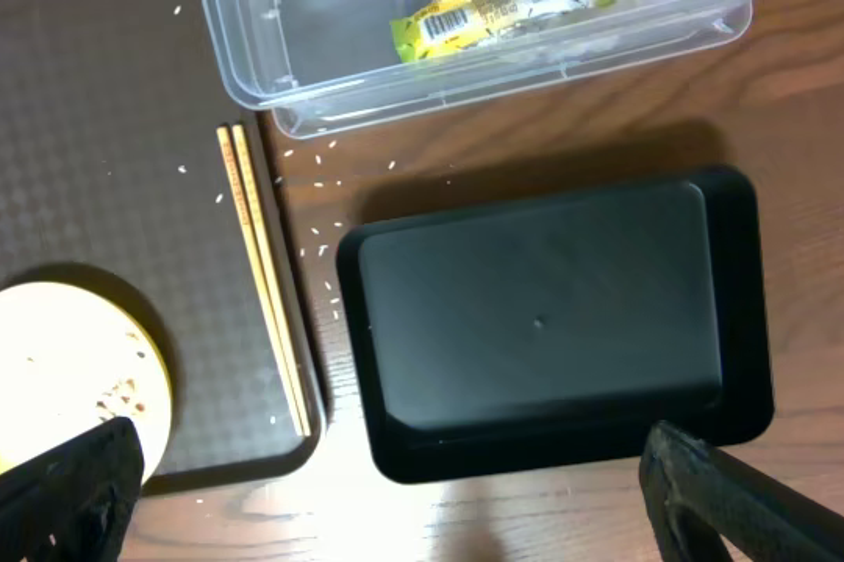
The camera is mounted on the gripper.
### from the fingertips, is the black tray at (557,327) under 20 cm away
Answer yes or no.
no

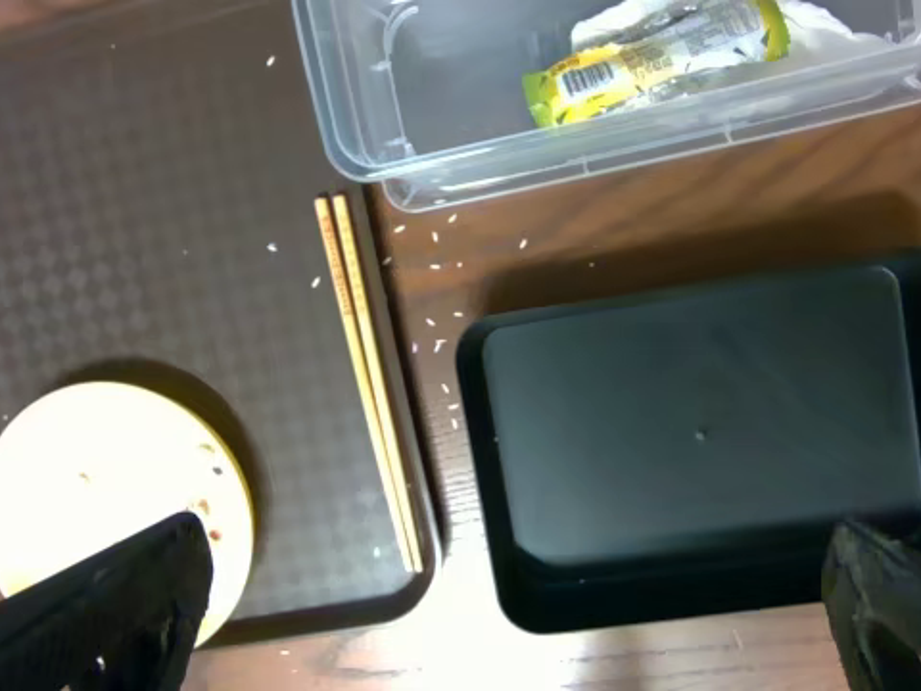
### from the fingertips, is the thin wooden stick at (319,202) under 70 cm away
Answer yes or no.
yes

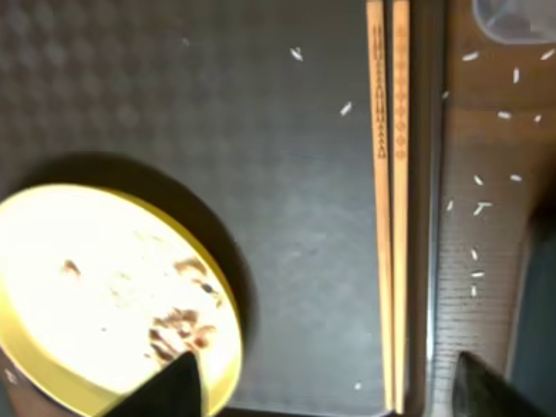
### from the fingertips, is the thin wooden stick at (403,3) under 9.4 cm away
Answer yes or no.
no

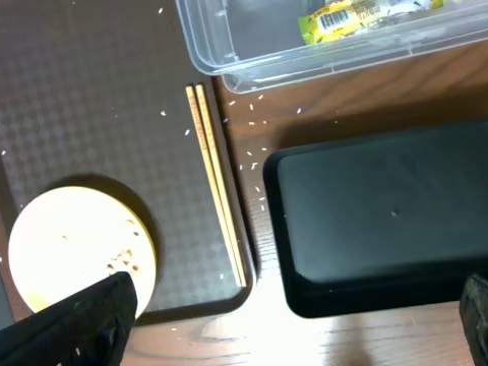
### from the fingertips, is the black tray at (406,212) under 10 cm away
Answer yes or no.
no

